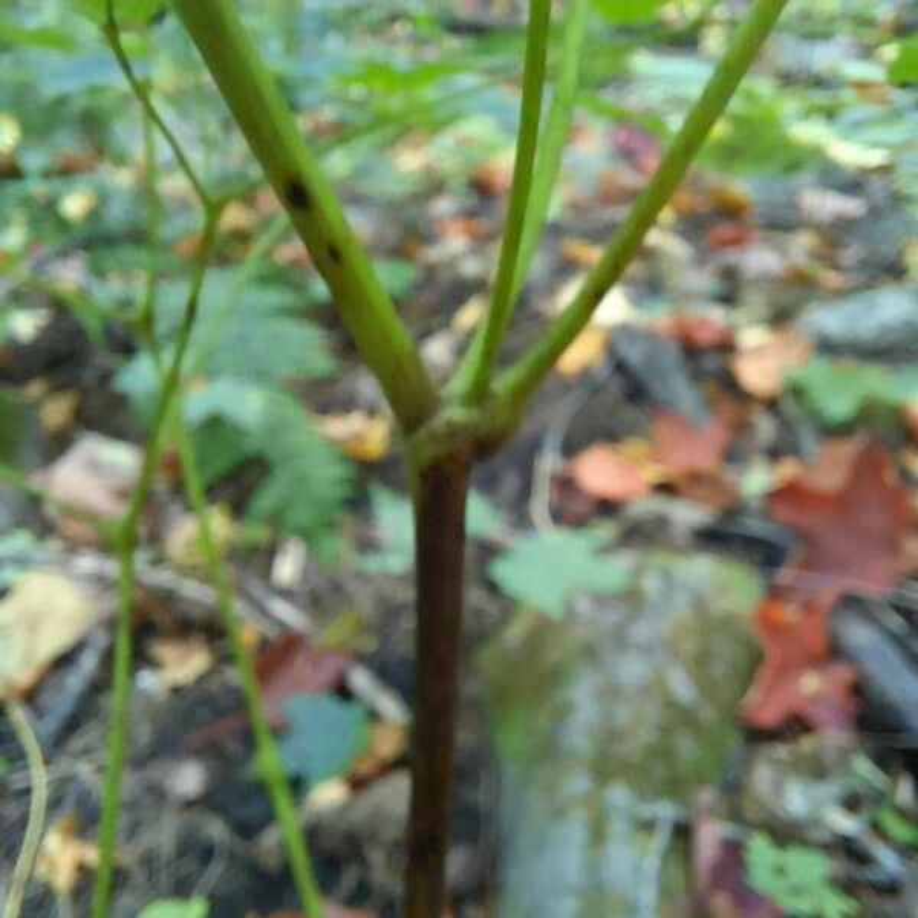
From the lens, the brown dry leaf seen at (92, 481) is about 38.0 inches away.
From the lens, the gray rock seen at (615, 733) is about 30.4 inches away.
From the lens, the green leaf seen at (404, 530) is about 35.4 inches away.
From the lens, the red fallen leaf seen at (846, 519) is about 34.4 inches away.
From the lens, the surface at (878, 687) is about 31.3 inches away.
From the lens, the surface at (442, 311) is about 45.4 inches away.
